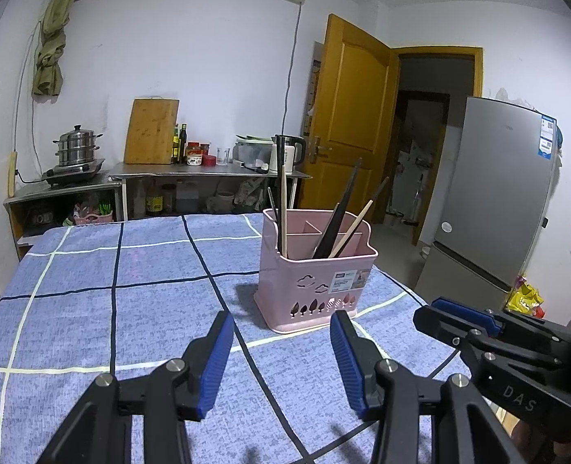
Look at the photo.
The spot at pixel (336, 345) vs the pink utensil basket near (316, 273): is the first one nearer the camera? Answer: yep
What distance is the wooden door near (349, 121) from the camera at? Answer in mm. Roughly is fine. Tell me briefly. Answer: 1667 mm, roughly.
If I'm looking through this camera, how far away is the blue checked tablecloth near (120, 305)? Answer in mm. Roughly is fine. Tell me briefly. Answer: 292 mm, roughly.
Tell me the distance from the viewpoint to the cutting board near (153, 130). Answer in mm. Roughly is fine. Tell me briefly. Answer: It's 1343 mm away.
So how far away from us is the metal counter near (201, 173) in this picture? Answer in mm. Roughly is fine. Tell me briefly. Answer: 1225 mm.
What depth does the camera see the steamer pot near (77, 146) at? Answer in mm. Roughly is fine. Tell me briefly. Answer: Looks like 933 mm.
